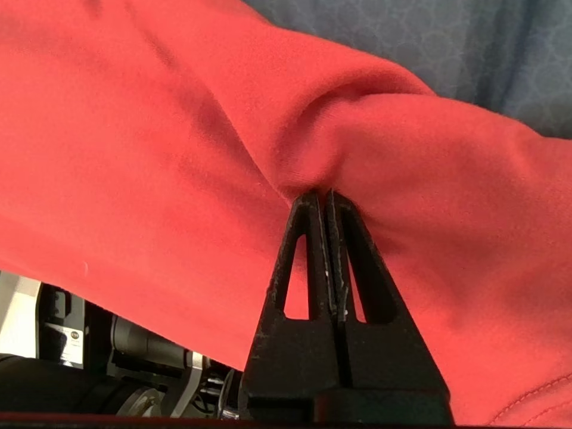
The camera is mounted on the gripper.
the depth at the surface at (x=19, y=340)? 24.3 inches
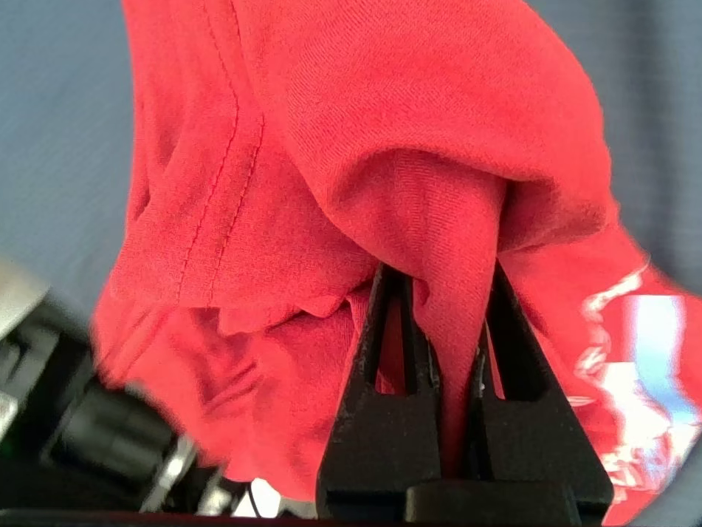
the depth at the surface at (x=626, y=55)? 7.5 inches
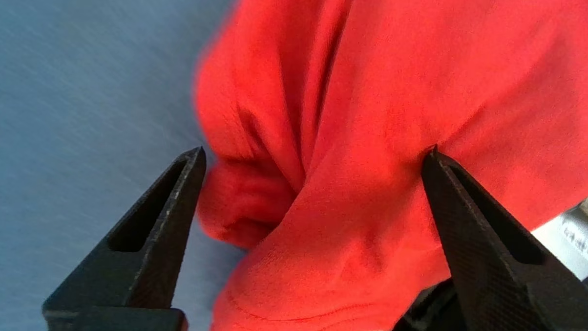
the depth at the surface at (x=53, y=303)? 2.4 inches
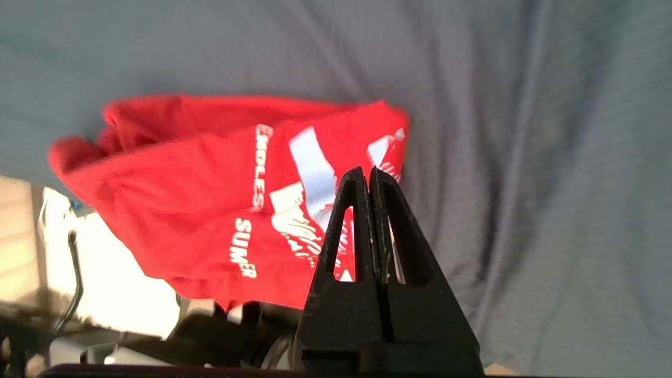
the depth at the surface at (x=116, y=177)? 10.1 inches
